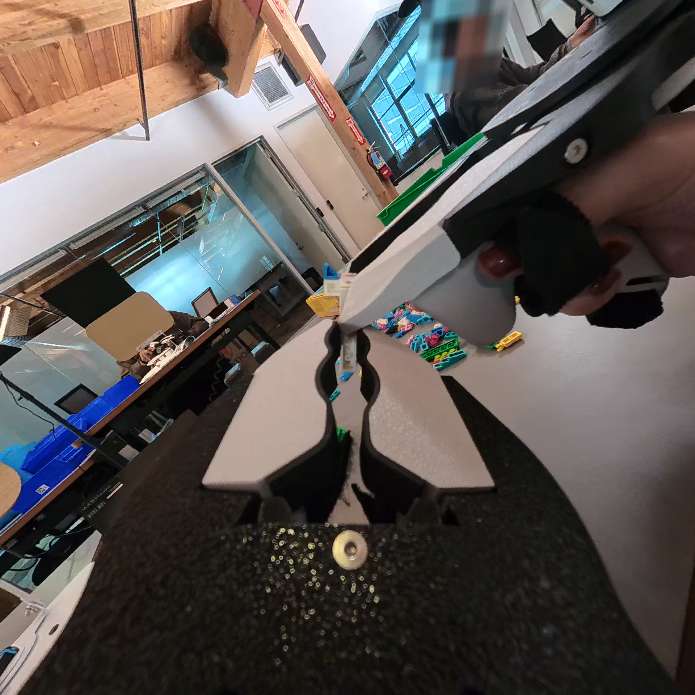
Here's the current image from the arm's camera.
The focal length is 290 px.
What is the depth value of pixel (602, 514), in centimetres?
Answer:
About 13.0 cm
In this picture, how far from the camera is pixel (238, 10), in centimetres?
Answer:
About 307.6 cm
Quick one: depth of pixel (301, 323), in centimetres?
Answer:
About 469.2 cm
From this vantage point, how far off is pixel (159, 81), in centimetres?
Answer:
About 339.3 cm
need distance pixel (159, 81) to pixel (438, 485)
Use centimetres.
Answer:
About 507.1 cm
